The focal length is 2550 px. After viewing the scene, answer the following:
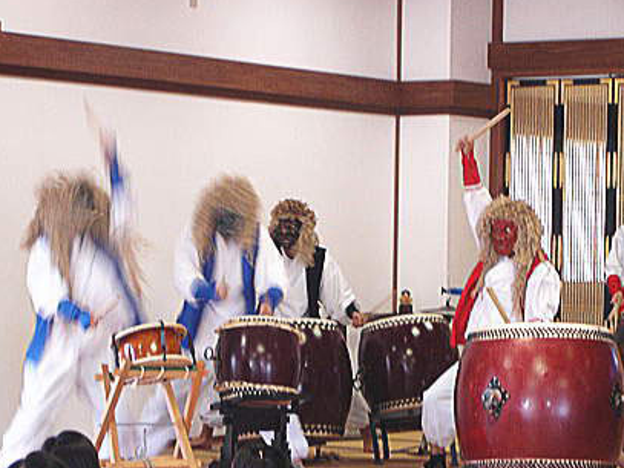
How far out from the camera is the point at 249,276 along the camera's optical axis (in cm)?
1224

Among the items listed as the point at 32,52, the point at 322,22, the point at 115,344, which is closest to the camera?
the point at 115,344

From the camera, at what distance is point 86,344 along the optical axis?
36.0 ft

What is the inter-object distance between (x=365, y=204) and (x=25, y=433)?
18.0ft

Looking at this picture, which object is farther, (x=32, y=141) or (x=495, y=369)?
(x=32, y=141)

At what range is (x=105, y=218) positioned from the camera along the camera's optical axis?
1097 centimetres

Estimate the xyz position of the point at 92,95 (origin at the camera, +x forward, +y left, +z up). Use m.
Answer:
(13.66, 1.17, 0.74)

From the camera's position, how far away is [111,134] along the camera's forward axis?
44.4 ft

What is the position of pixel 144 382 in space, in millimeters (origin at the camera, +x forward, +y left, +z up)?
(10523, 690, -614)

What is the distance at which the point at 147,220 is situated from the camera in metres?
14.1

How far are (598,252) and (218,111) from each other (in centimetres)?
271

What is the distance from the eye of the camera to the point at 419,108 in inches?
629

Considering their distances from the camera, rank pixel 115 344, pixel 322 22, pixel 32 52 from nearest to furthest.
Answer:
pixel 115 344 < pixel 32 52 < pixel 322 22

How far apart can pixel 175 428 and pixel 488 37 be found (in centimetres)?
582

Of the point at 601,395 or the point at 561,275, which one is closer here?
the point at 601,395

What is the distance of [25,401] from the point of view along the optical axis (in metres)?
10.9

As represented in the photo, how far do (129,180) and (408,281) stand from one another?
2943mm

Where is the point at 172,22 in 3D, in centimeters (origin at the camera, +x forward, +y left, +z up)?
(1424, 78, 118)

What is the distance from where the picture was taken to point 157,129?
46.4ft

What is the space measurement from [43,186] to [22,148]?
7.47 ft

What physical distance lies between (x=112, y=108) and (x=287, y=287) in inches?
74.6

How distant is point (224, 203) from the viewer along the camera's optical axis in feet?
40.1

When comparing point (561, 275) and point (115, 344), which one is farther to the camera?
point (561, 275)
